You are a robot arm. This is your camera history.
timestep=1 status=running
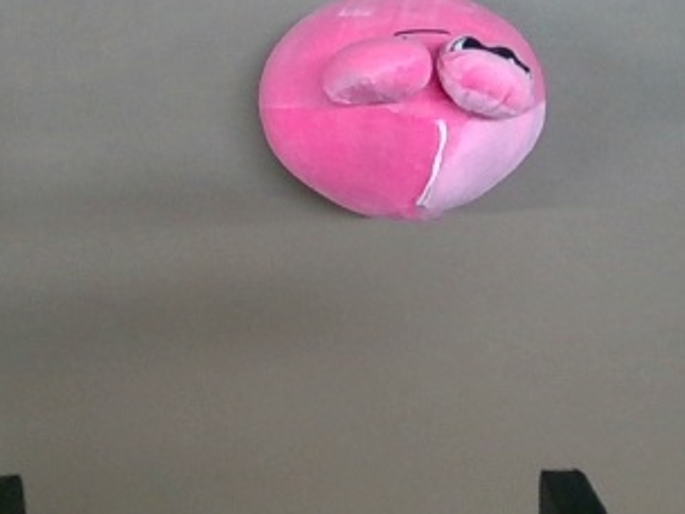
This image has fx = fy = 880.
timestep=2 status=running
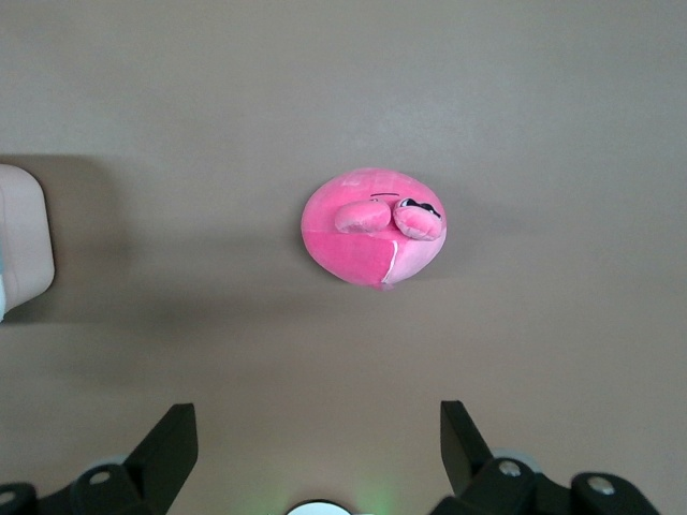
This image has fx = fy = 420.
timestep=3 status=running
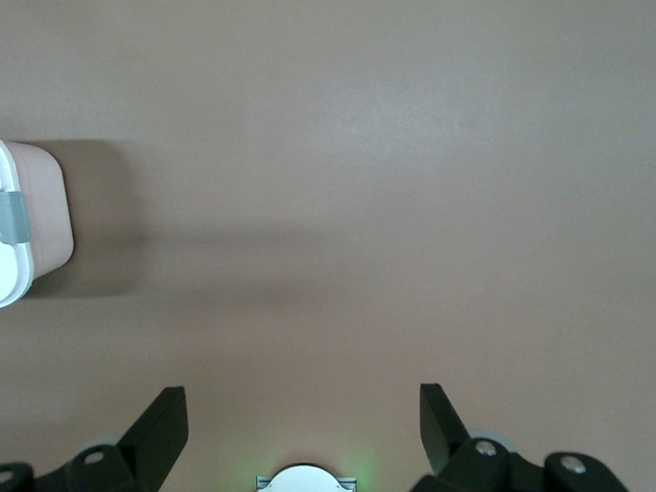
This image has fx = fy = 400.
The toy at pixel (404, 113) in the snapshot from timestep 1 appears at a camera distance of 49.8 cm.
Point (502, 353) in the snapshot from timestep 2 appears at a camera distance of 66.0 cm.
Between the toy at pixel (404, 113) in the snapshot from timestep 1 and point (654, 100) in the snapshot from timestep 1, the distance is 24.8 cm.
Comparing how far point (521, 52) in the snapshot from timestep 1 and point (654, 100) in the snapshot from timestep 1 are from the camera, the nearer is point (521, 52) in the snapshot from timestep 1.
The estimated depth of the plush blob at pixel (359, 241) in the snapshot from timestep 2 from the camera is 48.3 cm.
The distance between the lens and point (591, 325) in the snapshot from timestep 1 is 68.7 cm.
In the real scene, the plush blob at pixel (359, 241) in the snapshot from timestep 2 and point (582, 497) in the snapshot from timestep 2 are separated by 39.8 cm, point to point.
